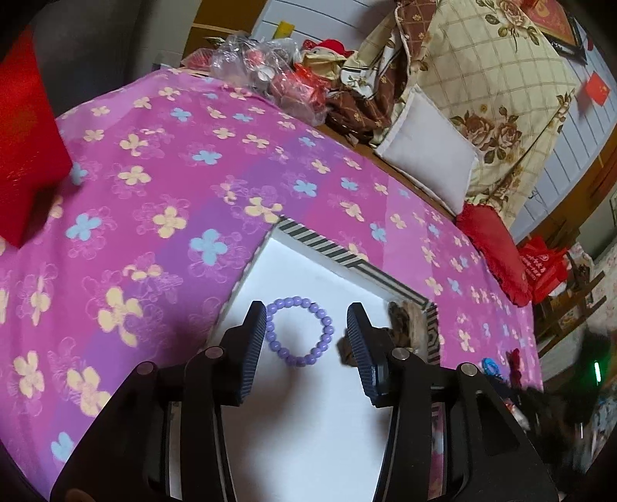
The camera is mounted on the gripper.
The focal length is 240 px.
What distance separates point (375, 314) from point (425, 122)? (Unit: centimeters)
Roughly 79.2 cm
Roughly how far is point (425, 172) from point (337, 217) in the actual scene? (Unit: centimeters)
Roughly 56.2 cm
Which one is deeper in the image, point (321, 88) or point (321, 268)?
Point (321, 88)
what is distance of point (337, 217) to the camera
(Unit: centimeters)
Roughly 34.4 cm
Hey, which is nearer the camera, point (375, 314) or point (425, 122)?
Point (375, 314)
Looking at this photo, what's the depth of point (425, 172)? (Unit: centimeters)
Roughly 70.7 cm
